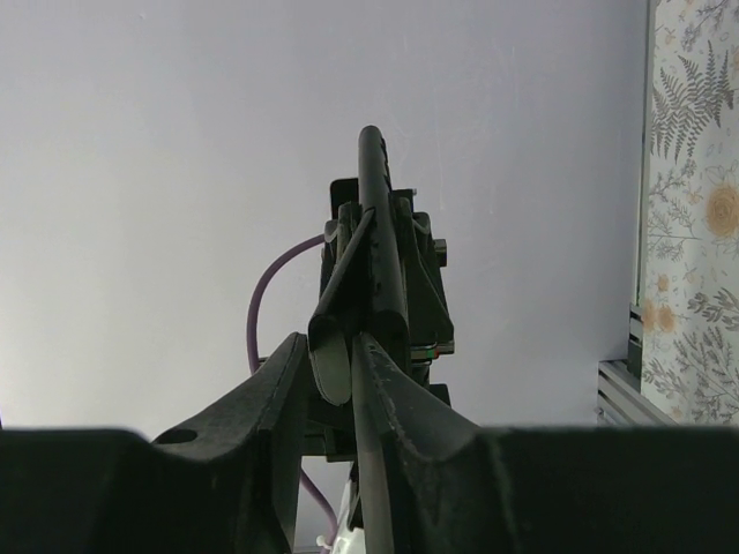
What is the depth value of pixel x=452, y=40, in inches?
About 24.8 inches from the camera.
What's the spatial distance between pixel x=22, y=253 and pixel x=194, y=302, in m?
Just about 0.266 metres.
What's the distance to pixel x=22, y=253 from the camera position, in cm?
Somewhere near 69.4 centimetres.
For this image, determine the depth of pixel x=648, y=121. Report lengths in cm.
Depth: 57.3 centimetres.
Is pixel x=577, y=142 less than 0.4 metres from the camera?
no
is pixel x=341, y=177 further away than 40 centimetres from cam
yes
